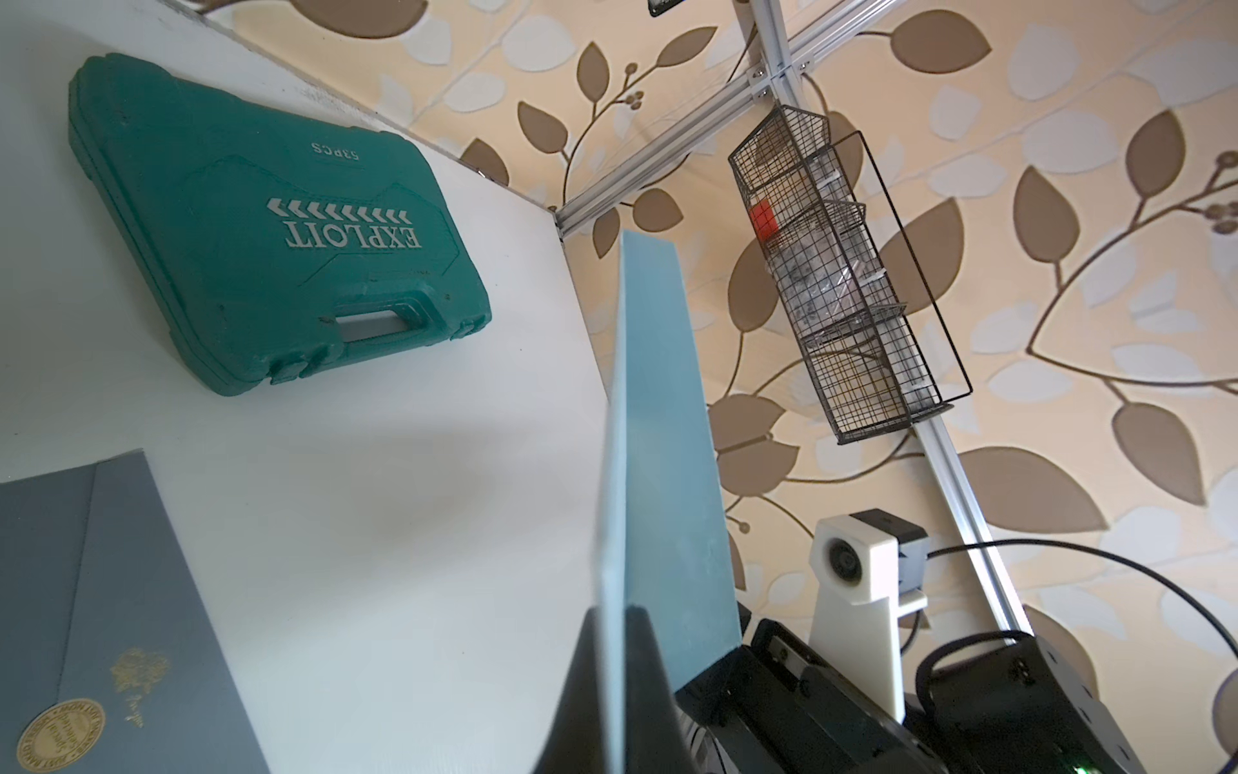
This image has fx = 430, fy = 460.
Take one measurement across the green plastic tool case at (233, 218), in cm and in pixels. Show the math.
Actual span: about 23.6 cm
Edges: (139, 266), (399, 136)
Span in the image = sqrt((399 - 139)^2 + (266 - 136)^2) = 291 px
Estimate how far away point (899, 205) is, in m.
0.578
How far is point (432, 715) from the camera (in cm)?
32.5
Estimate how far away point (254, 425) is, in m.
0.293
